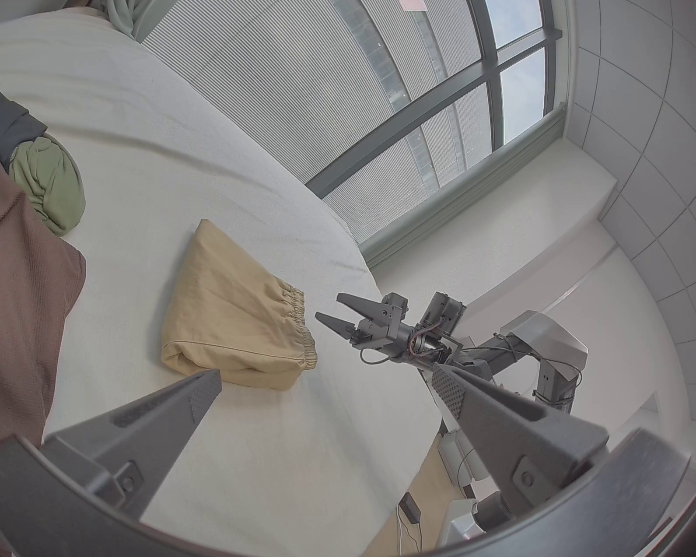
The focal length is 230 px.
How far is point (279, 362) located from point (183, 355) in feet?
0.420

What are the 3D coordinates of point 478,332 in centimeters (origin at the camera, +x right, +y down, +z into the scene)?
(143.9, 60.4, 233.0)

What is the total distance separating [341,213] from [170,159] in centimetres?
141.3

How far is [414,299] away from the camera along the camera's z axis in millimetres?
2104

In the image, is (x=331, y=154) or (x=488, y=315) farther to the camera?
(x=488, y=315)

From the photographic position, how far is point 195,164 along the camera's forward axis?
41.6cm

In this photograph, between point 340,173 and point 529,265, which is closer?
point 340,173

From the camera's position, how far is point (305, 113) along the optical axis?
3.499ft

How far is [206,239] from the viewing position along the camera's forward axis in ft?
0.977

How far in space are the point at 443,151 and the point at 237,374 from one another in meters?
1.944

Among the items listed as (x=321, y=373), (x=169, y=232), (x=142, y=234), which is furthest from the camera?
(x=321, y=373)

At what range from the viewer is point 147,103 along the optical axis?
1.073 ft

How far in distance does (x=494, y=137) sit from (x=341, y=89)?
1.524 metres

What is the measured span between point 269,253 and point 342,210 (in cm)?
124.6

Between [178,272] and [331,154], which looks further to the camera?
[331,154]

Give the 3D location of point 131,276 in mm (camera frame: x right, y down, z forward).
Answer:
(-263, 4, 203)

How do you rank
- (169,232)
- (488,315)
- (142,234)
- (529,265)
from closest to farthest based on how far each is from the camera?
(142,234), (169,232), (529,265), (488,315)

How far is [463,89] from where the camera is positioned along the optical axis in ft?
3.681

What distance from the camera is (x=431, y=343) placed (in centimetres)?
33.9

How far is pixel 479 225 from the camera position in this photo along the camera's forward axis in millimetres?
1982

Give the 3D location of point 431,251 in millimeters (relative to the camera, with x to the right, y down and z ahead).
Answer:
(803, -252, 2132)

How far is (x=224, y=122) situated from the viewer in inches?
28.16

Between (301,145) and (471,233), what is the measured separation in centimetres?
169.6
